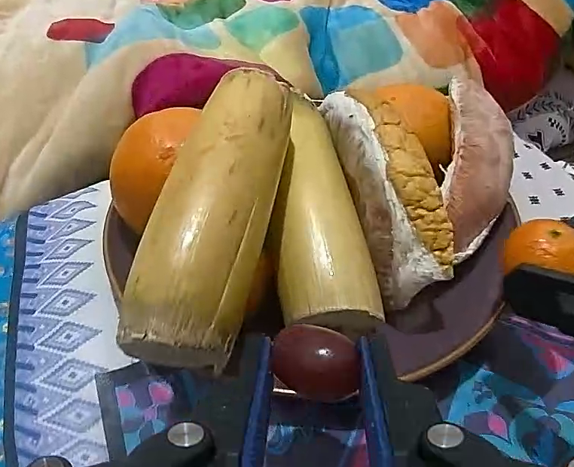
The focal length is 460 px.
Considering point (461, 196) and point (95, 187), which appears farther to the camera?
point (95, 187)

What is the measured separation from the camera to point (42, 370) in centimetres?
16.9

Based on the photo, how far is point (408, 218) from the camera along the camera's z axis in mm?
160

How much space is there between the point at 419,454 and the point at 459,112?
165mm

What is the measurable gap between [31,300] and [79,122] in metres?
0.218

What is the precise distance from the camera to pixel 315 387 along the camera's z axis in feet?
0.376

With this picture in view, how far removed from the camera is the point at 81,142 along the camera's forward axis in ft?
1.193

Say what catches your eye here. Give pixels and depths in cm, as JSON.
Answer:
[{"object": "small dark red fruit", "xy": [316, 369], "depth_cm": 11.5}, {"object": "brown plate", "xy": [445, 340], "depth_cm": 16.0}, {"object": "thick multicoloured blanket", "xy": [316, 22], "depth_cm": 49.7}]

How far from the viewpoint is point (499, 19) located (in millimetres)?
527

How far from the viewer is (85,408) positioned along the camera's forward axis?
15.9cm

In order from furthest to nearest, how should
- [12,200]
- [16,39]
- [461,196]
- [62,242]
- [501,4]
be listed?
[501,4]
[16,39]
[12,200]
[62,242]
[461,196]

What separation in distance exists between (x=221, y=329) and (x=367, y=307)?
0.174ft

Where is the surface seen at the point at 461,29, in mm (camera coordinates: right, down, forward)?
(216, -258, 515)

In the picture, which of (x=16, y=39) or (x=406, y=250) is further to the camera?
(x=16, y=39)

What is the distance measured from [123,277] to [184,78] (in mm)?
237

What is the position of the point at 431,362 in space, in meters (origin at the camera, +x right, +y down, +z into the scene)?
(0.049, 0.044, 0.149)

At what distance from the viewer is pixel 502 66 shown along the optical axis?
50.7 centimetres

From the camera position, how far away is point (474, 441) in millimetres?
73
